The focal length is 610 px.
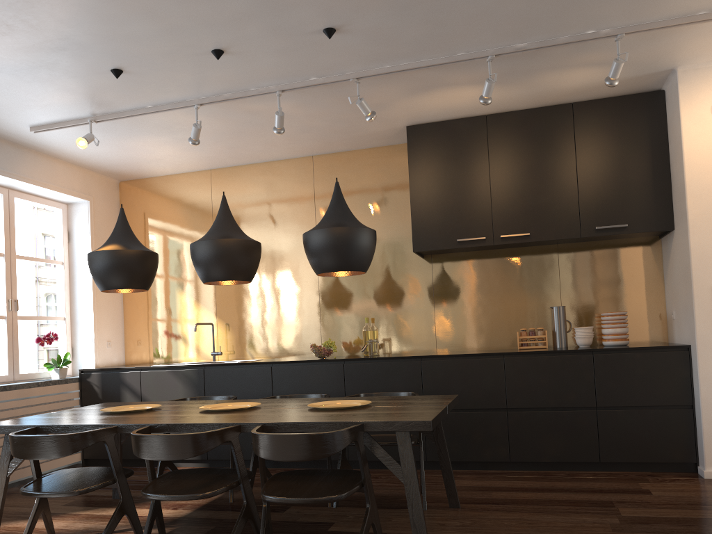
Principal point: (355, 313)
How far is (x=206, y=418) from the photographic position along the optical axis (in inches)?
125

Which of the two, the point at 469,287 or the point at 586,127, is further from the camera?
the point at 469,287

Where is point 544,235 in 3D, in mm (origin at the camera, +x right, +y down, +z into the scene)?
(1461, -605, 4776)

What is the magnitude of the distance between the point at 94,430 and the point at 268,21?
232 cm

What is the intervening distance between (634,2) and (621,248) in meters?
2.19

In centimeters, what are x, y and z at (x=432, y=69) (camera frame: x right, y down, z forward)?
(50, -160, 404)

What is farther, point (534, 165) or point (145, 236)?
point (145, 236)

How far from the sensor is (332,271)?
10.8ft

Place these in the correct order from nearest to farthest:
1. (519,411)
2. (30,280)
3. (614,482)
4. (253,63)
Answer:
(253,63) < (614,482) < (519,411) < (30,280)

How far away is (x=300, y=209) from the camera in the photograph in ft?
19.1

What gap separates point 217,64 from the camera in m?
3.81

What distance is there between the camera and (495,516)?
3502 millimetres

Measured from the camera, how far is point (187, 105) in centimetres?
436

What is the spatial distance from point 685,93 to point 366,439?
130 inches

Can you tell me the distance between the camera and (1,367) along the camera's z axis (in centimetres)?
2531

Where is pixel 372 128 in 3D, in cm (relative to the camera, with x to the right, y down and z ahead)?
(14, -154, 513)

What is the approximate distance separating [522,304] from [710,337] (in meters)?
1.51

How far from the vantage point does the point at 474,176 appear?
493cm

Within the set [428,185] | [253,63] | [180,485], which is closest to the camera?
[180,485]

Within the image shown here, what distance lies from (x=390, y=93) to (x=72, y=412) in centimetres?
303

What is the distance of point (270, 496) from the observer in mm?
2658

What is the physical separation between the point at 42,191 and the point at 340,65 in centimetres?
315

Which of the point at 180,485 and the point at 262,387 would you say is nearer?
the point at 180,485
